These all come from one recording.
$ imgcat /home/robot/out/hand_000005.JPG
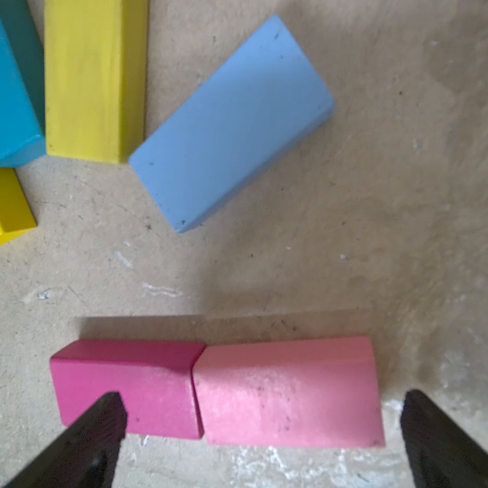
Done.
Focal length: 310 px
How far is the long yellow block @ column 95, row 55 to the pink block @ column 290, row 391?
approx. 11.7 cm
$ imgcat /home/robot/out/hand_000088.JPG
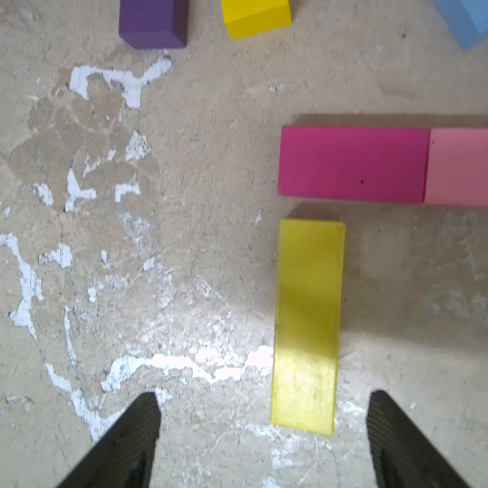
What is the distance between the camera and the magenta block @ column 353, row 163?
approx. 13.2 cm
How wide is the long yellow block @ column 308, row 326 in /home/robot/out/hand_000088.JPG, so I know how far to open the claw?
approx. 2.8 cm
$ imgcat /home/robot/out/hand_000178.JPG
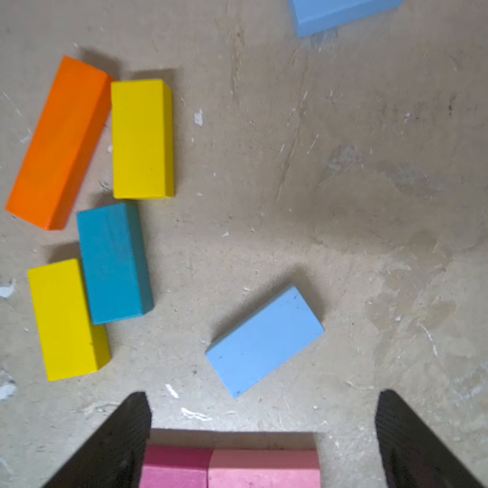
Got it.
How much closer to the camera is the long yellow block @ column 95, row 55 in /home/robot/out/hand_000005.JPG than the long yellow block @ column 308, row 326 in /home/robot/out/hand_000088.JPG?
4.1 cm
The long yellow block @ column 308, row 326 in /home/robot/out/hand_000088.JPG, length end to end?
approx. 8.9 cm
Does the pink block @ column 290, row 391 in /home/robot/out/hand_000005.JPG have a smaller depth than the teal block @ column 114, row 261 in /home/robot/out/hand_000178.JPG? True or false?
true
